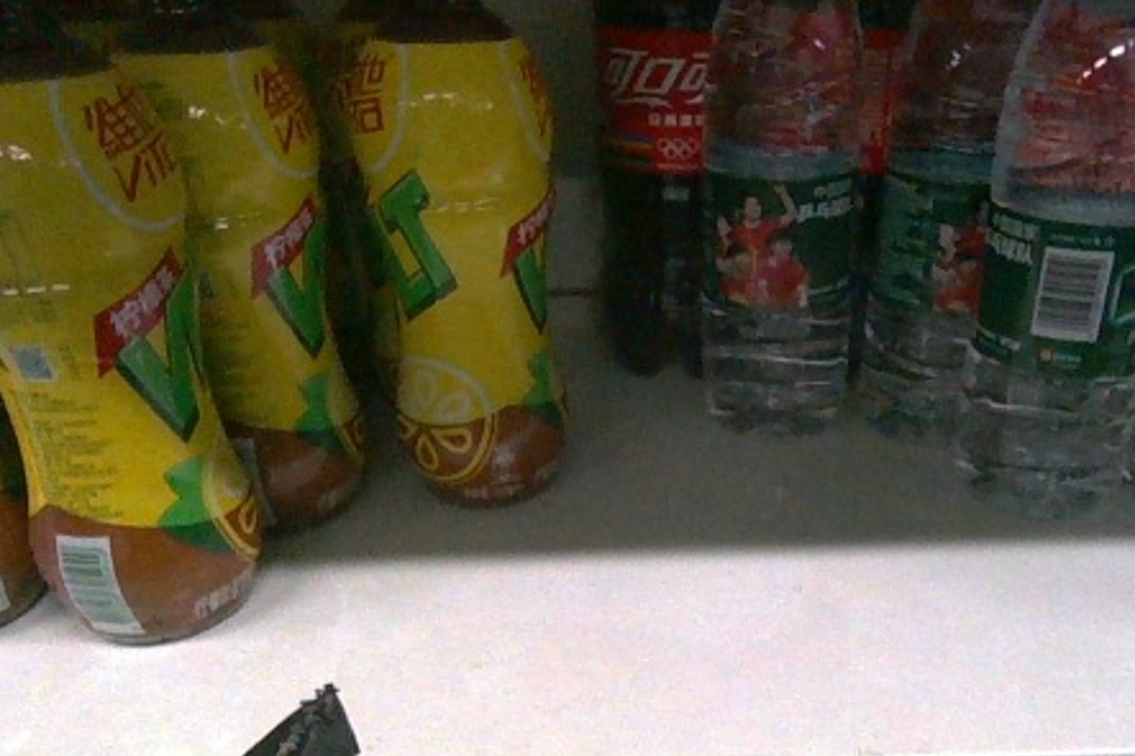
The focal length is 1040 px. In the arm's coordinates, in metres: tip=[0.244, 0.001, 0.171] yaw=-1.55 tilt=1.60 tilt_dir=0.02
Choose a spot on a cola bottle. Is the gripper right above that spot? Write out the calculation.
Cola bottle: at (654, 126)
Where the gripper would land: below the picture
Gap right in the picture ≈ -0.020 m
Gap up in the picture ≈ 0.396 m
Picture right, in the arm's axes = (cos(yaw), sin(yaw)) = (cos(-1.55), sin(-1.55)) = (0.021, -1.000)
Picture up, in the arm's axes = (-sin(yaw), cos(yaw)) = (1.000, 0.021)
Move = gap right * picture right + gap up * picture up = -0.020 * (0.021, -1.000) + 0.396 * (1.000, 0.021) = (0.396, 0.028) m
Target = tip + move = (0.244, 0.001) + (0.396, 0.028) = (0.640, 0.029) m
Length of the move = sqrt(0.396^2 + 0.028^2) = 0.397 m
Lined up (within 0.02 m)? 0.397 >= 0.02, so no
